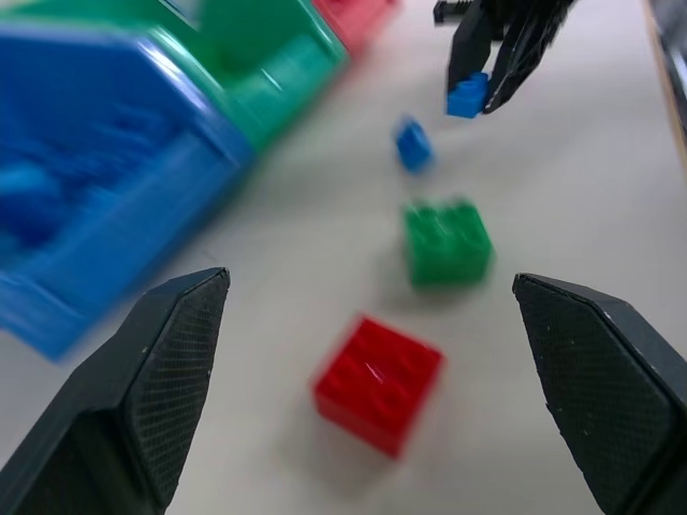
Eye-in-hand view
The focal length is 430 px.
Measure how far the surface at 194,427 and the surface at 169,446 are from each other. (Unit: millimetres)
12 mm

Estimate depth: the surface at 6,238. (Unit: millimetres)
195 mm

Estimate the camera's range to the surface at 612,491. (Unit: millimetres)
67 mm

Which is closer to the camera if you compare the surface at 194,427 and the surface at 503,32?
the surface at 194,427

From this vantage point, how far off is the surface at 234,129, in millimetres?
204 mm

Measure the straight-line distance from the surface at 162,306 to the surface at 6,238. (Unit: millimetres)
175 mm

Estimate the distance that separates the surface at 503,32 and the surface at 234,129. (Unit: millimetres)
152 mm

